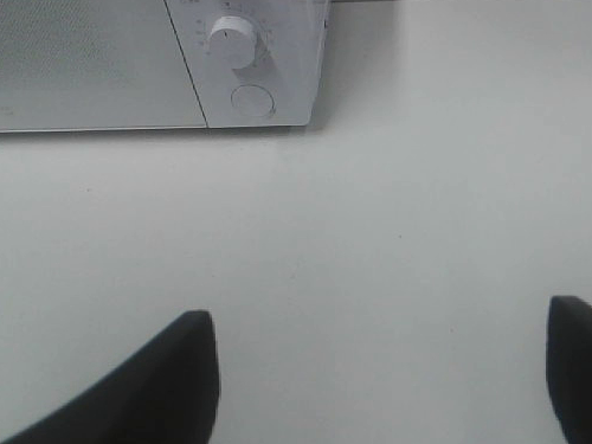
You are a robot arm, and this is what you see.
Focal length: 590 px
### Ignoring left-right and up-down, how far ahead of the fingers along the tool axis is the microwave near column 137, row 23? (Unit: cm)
36.3 cm more.

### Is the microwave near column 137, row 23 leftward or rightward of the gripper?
Easy: left.

